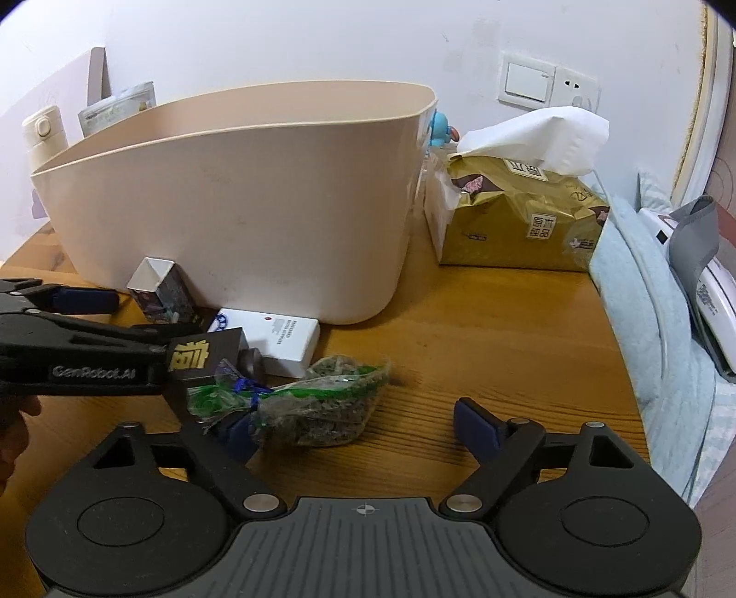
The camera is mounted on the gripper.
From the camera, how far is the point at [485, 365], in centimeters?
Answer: About 18.0 cm from the camera.
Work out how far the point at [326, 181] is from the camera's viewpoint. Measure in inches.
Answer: It's roughly 4.7 in from the lens.
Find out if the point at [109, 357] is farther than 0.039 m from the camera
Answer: yep
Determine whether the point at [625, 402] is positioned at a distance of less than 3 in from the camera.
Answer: nope
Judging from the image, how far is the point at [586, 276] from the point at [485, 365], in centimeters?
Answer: Around 14.8 cm, point to point.
